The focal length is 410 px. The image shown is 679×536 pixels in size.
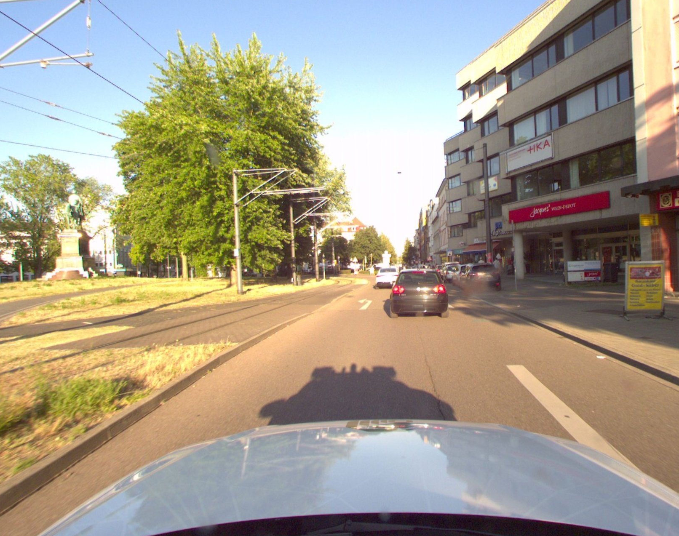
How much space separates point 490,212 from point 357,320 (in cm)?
3138

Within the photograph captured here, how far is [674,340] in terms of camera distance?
7021mm

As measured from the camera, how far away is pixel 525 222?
2718 centimetres

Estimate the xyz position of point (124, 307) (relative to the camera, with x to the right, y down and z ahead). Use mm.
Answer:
(-9432, 1710, 19014)

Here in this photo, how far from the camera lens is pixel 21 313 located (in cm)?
1659

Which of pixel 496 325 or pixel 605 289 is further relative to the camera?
pixel 605 289

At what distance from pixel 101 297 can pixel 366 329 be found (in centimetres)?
1929

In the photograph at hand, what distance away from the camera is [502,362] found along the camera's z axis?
6206 mm

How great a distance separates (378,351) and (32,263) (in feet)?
270

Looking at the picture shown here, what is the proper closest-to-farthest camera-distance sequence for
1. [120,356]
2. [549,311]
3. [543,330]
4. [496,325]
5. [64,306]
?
[120,356] → [543,330] → [496,325] → [549,311] → [64,306]

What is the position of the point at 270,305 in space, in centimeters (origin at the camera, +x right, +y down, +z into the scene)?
(-287, 159, 1767)

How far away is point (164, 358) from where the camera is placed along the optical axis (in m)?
7.04

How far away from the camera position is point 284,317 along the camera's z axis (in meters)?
13.0

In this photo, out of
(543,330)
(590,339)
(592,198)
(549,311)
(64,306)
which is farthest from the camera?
(592,198)

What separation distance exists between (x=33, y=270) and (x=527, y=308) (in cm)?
8486

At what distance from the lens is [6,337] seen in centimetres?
1131

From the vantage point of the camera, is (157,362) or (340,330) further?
(340,330)

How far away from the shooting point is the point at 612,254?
1093 inches

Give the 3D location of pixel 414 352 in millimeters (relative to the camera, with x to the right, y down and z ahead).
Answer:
(1365, 1497, 7257)

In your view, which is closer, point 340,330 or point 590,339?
point 590,339

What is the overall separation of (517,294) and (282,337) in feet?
42.8

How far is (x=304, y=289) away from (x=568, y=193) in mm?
18631

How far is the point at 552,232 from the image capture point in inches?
1271
